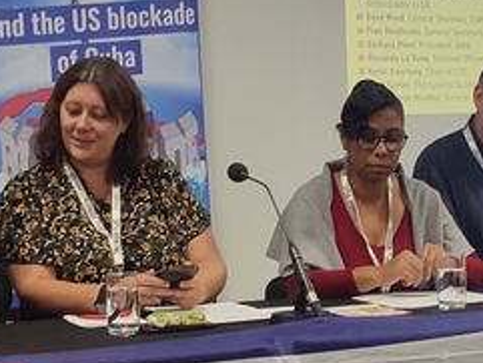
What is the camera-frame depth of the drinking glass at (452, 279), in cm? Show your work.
Opposite edges: (451, 255), (453, 310)
Physical size across the line of sight ~ 10.9 cm
Size in the image = sqrt((453 - 451)**2 + (310 - 255)**2) = 55 px
Focal length ~ 1100 px
Distance from the camera = focal length * physical size / size in the image = 1100 * 10.9 / 55 = 218.0 cm
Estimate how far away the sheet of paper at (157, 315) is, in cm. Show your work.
Opposite edges: (75, 325), (274, 309)
Physical size across the line of sight ~ 38.6 cm
Size in the image = sqrt((274 - 75)**2 + (325 - 309)**2) = 200 px
Distance from the camera = focal length * physical size / size in the image = 1100 * 38.6 / 200 = 212.3 cm
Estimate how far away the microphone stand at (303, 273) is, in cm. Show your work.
Opposite edges: (240, 162), (314, 315)
Physical size across the line of sight ~ 32.8 cm
Size in the image = sqrt((314 - 240)**2 + (315 - 162)**2) = 170 px
Distance from the camera = focal length * physical size / size in the image = 1100 * 32.8 / 170 = 212.2 cm
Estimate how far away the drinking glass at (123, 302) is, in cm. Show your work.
Opposite edges: (121, 267), (125, 337)
Physical size across the line of sight ~ 12.5 cm
Size in the image = sqrt((125 - 121)**2 + (337 - 267)**2) = 70 px
Distance from the camera = focal length * physical size / size in the image = 1100 * 12.5 / 70 = 196.4 cm
